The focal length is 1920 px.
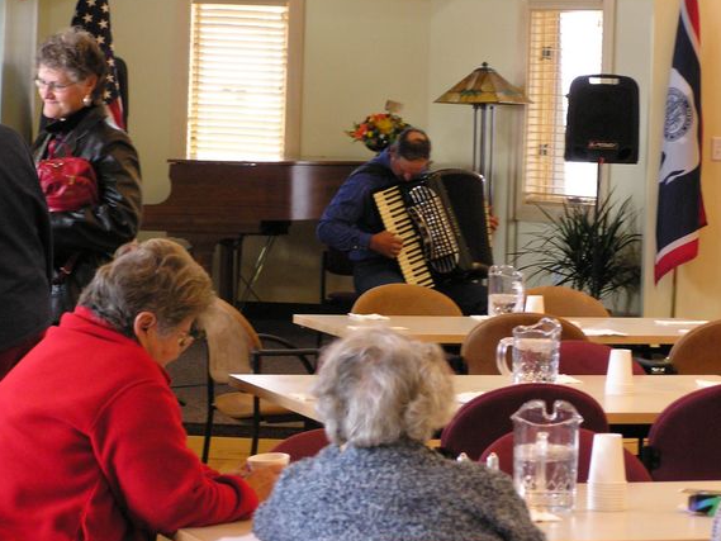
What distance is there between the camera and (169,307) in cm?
353

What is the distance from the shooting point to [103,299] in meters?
3.53

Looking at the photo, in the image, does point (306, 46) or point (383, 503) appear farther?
point (306, 46)

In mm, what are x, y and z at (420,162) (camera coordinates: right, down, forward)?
(288, -521, 9290)

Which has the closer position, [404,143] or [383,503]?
[383,503]

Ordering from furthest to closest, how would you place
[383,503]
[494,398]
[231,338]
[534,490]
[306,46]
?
[306,46] → [231,338] → [494,398] → [534,490] → [383,503]

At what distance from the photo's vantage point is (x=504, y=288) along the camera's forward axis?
7.73m

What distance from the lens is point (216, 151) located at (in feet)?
49.8

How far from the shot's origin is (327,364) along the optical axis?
307cm

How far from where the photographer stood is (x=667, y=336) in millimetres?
7654

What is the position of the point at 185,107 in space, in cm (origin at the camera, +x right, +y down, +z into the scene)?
(-138, -129, 1516)

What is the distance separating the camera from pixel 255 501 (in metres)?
3.59

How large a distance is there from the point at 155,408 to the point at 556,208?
1086 centimetres

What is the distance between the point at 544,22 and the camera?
1421 cm

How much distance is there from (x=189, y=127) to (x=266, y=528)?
1221cm

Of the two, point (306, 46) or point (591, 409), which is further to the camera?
point (306, 46)

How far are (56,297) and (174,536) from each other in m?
2.15

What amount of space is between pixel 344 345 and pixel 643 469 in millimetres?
1271

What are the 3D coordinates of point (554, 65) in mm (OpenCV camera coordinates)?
(1427, -1511, 14132)

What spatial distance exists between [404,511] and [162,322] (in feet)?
2.61

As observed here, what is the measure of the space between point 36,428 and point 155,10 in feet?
38.9

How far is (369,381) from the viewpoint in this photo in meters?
3.00

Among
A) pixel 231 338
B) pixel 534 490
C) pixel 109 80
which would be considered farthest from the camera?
pixel 109 80
